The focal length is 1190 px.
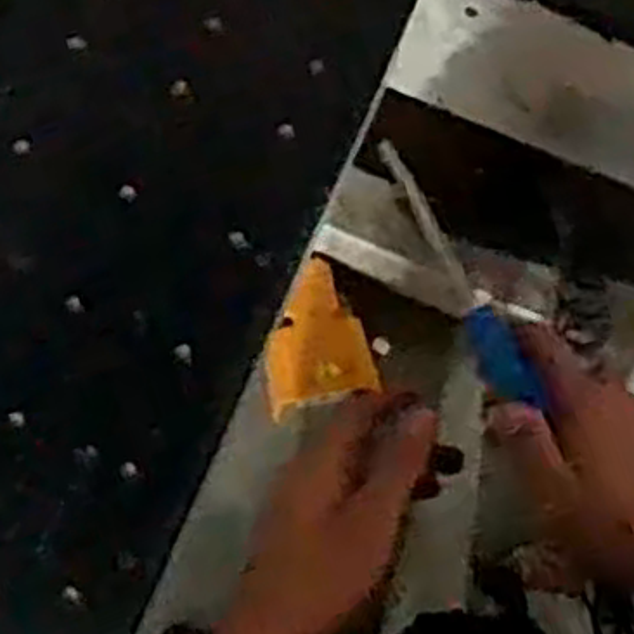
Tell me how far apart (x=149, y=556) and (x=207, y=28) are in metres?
0.349

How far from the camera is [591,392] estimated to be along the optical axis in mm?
1595

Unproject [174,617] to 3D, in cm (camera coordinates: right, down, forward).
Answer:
(-8.6, 18.1, 71.5)

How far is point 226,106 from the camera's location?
2.564 feet

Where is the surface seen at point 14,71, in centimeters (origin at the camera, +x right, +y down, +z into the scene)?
(-20.0, -16.2, 77.6)

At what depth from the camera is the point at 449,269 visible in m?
1.605

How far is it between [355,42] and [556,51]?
201 millimetres

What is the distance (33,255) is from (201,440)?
0.524ft

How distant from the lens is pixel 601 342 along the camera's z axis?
1.594 meters

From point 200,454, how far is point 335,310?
36.02 inches

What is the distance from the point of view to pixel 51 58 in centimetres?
78.2

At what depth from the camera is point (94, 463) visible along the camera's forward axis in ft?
2.369

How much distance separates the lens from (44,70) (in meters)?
0.779

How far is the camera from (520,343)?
5.293 feet

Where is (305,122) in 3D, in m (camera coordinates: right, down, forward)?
(-0.008, -0.128, 0.778)

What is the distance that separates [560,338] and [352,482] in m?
1.074

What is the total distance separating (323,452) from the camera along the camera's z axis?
22.69 inches
